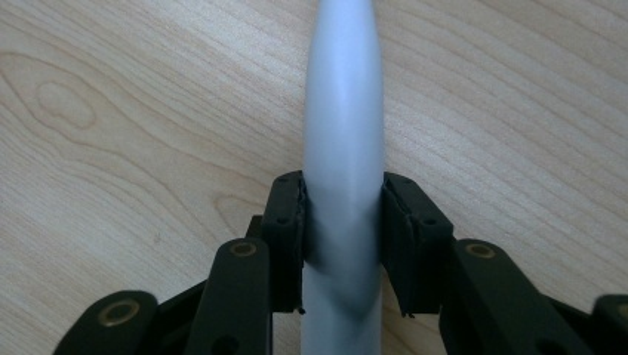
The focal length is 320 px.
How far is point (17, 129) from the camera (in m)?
0.118
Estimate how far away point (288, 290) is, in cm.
7.5
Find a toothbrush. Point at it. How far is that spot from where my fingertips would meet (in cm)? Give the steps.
Where the fingertips would meet: pixel (338, 196), depth ≈ 11.2 cm
Toothbrush: pixel (342, 150), depth ≈ 8.2 cm
Ahead = object depth − fingertip depth = 8.2 − 11.2 = -3.0 cm
Right of the fingertips ≈ -0.1 cm
Down from the fingertips ≈ -1.3 cm
Total distance = √(ahead² + right² + down²) = √((-3.0)² + (-0.1)² + (-1.3)²) = 3.3 cm
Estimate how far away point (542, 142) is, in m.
0.106
